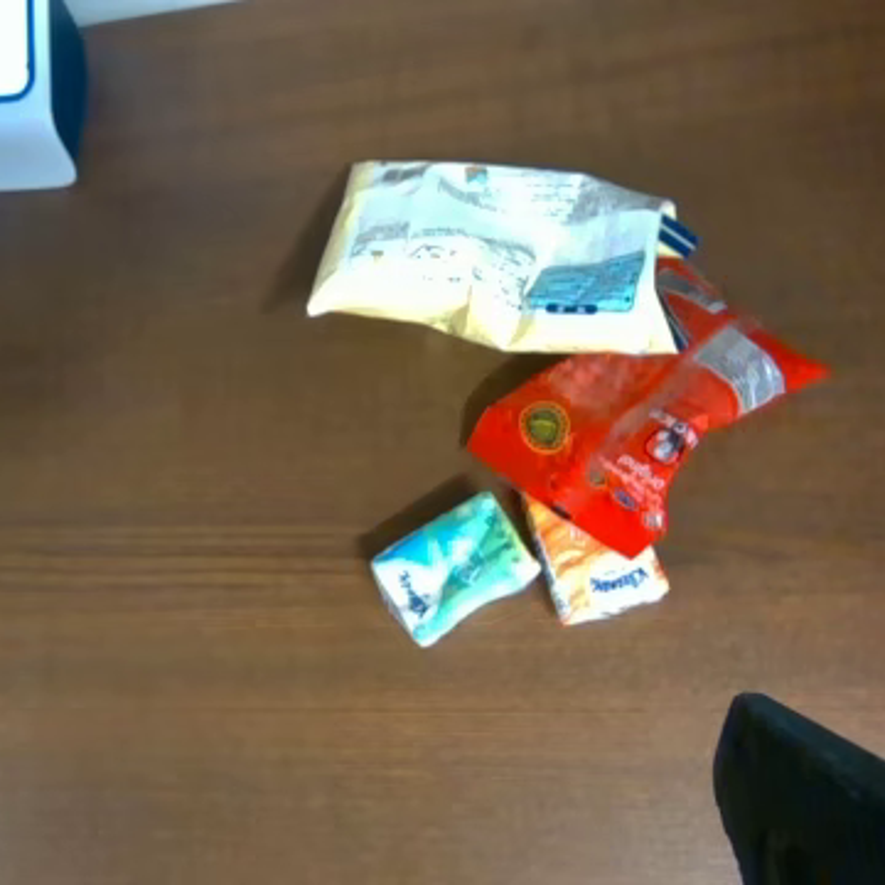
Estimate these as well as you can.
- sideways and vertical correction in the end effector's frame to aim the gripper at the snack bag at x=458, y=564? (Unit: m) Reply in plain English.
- In the gripper's own frame, pointing the fingers straight at the snack bag at x=458, y=564 calls for a shift of 0.066 m right and 0.159 m down.
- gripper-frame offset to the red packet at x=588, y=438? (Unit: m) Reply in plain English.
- It's 0.130 m right, 0.096 m down and 0.297 m forward.
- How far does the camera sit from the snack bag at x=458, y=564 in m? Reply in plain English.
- 0.413 m, roughly.
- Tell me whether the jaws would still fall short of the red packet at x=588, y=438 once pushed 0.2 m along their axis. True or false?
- True
